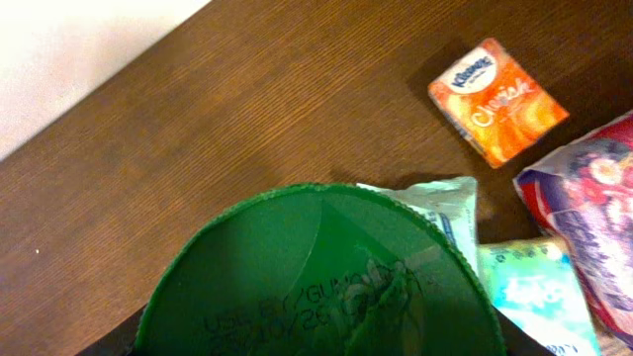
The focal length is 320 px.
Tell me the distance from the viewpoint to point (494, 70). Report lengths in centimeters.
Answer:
21.8cm.
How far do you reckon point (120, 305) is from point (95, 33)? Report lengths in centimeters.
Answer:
22.4cm.
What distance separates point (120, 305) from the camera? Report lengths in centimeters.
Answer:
26.3cm.
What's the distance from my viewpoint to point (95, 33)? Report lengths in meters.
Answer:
0.258m.
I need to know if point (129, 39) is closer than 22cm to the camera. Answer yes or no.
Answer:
No.
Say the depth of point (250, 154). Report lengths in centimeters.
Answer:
26.4cm.
